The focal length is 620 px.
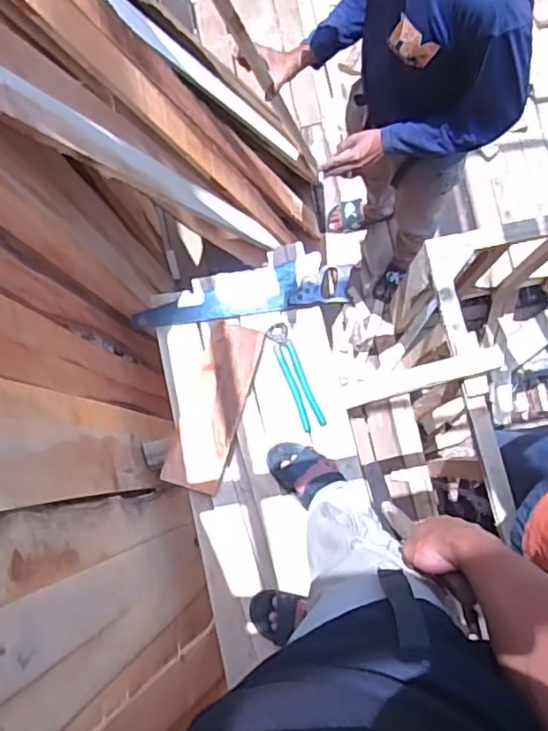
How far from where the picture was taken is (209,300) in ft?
4.65

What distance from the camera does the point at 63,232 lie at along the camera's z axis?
1.24 metres

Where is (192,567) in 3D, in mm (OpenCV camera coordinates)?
(-190, 474, 1444)

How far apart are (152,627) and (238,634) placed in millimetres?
203

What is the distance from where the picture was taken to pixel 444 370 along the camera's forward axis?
1.38 m

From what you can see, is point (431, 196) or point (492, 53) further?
point (431, 196)

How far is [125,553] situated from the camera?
1138 mm

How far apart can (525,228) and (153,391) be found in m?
0.97

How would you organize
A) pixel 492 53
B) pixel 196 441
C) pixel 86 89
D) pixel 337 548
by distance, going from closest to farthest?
pixel 337 548, pixel 492 53, pixel 86 89, pixel 196 441

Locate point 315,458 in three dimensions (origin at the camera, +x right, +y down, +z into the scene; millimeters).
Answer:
(89, 196, 1299)

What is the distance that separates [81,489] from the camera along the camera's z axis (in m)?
1.02

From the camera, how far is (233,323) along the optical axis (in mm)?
1387

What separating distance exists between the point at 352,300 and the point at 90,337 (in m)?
1.13

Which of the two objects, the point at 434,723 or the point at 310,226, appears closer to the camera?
the point at 434,723

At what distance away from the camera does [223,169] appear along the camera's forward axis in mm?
1398

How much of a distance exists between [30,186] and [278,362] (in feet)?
1.94

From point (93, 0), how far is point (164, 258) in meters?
1.12

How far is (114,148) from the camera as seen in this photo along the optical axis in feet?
3.67

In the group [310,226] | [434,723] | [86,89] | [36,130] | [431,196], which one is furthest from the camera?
[310,226]

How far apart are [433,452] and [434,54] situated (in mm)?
1687

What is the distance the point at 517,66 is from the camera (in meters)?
1.04

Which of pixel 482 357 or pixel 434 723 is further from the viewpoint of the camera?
pixel 482 357

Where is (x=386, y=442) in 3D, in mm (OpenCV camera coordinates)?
(392, 268, 2130)
